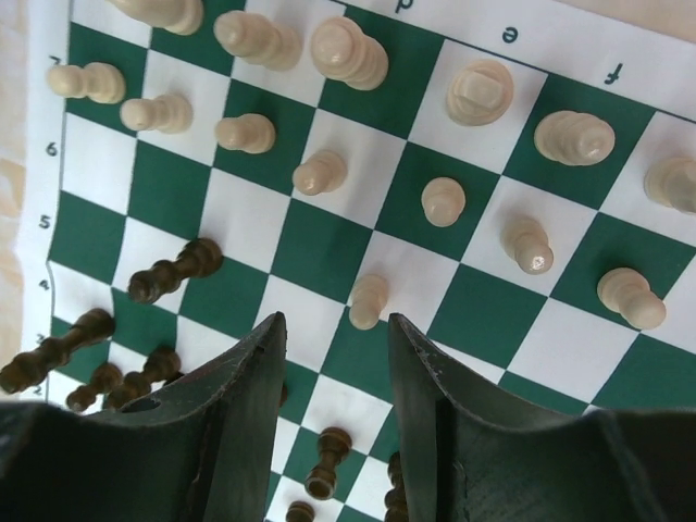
For the fingertips to be even with the green-white checked board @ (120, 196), the arm must advance 7.0 cm.
The photo places the small dark pawn @ (107, 375) at a depth of 22.5 cm.
Measured against the claw, the green-white checked board lies left.
Relative to the gripper, the small dark pawn @ (107, 375) is on the left.
